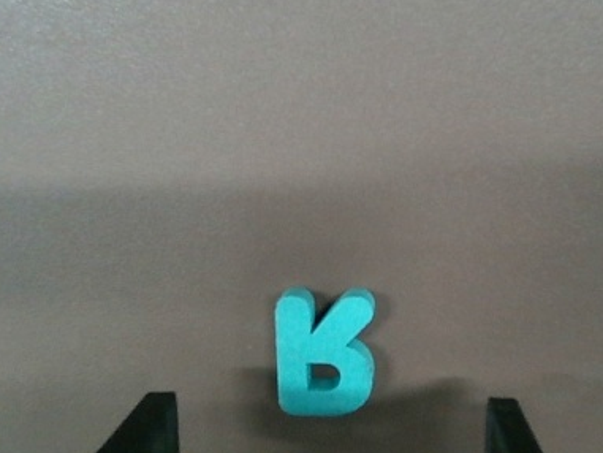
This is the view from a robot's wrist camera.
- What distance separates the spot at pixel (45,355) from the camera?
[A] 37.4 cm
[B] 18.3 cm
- [B]
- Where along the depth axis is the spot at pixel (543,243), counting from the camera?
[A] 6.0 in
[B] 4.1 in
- [A]
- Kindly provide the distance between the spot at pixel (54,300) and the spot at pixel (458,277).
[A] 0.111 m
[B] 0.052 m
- [A]
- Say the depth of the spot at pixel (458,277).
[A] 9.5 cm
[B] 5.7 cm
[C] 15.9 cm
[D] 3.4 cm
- [C]
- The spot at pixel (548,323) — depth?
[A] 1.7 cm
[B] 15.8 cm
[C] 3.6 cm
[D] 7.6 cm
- [B]
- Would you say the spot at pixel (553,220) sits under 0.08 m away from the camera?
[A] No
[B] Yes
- [A]
